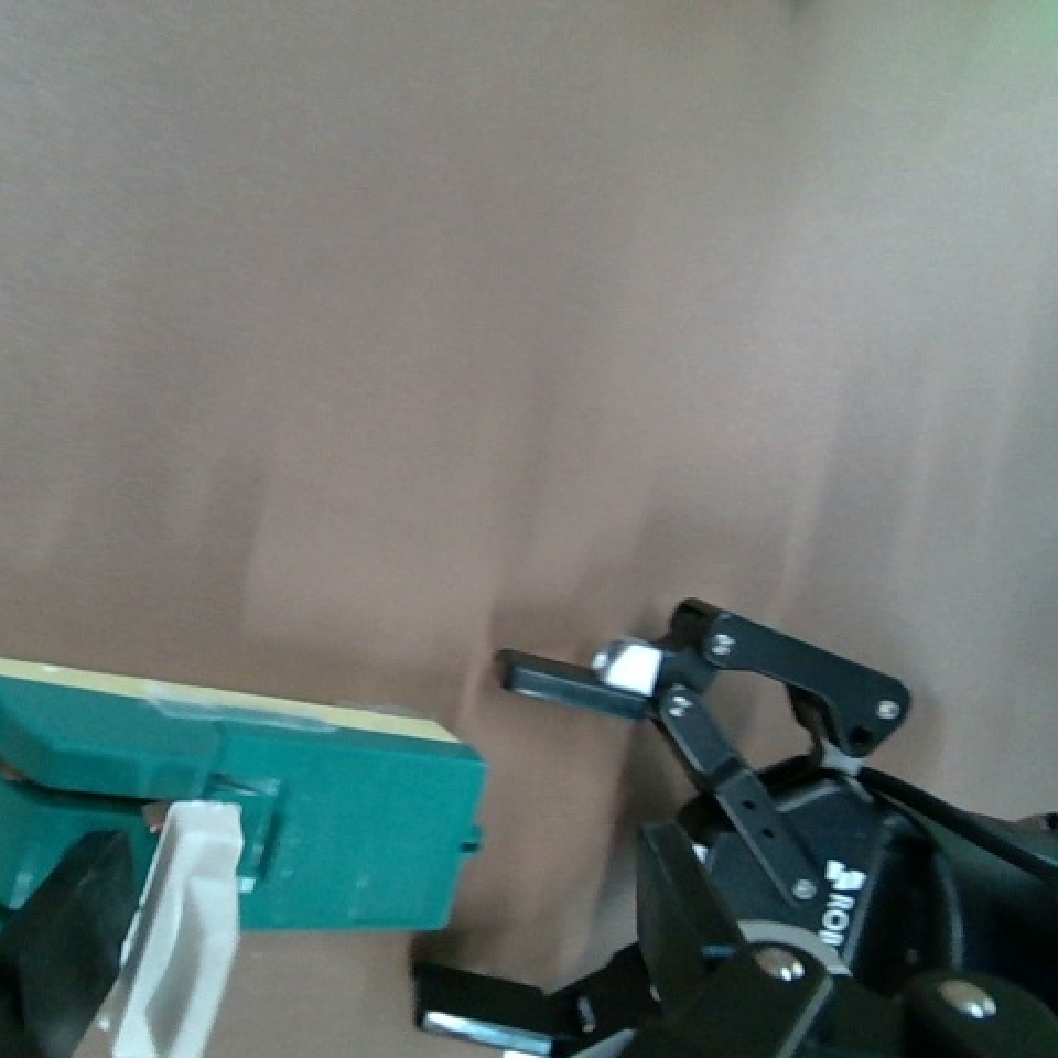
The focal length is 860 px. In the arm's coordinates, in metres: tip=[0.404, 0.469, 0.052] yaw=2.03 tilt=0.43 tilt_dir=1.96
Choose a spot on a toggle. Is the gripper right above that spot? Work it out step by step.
Toggle: at (186, 926)
Going straight down, the gripper lands at: (345, 791)
Offset right in the picture ≈ -0.040 m
Offset up in the picture ≈ 0.007 m (as if seen from straight overhead; perspective puts the point's pixel below the landing spot)
Picture right, in the arm's axes = (cos(yaw), sin(yaw)) = (cos(2.03), sin(2.03)) = (-0.443, 0.896)
Picture up, in the arm's axes = (-sin(yaw), cos(yaw)) = (-0.896, -0.443)
Move = offset right × picture right + offset up × picture up = -0.040 × (-0.443, 0.896) + 0.007 × (-0.896, -0.443) = (0.011, -0.039) m
New position = tip + move = (0.404, 0.469) + (0.011, -0.039) = (0.415, 0.430) m
Distance to move = √(0.011² + (-0.039)²) = 0.041 m
Lined up (within 0.02 m)? 0.041 ≥ 0.02, so no
